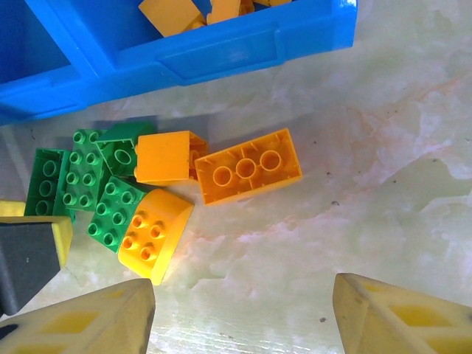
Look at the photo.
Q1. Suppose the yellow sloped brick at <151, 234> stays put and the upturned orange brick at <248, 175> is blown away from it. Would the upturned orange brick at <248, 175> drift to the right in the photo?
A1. yes

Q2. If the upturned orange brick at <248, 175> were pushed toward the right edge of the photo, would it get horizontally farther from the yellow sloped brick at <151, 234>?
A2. yes

